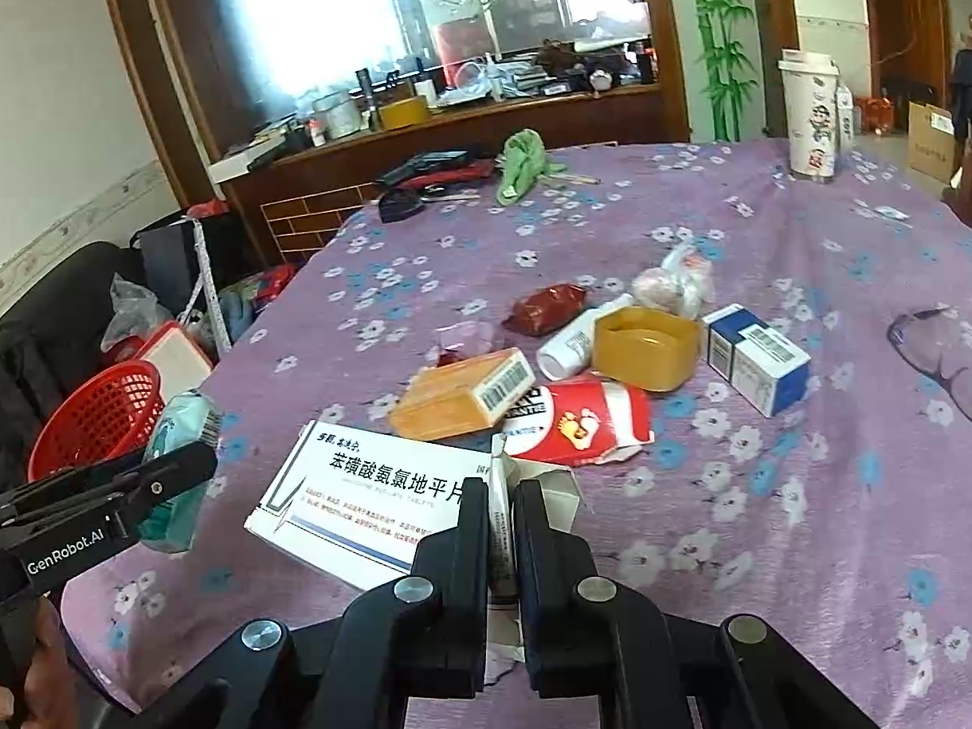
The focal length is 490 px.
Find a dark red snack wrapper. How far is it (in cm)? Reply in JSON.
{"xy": [542, 313], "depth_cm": 37.9}
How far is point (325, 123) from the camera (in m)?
1.05
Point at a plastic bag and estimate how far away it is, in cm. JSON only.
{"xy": [135, 309], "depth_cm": 100.8}
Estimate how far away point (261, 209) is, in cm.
125.5
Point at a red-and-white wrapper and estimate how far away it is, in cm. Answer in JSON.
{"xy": [582, 421], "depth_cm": 28.3}
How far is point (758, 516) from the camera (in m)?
0.22
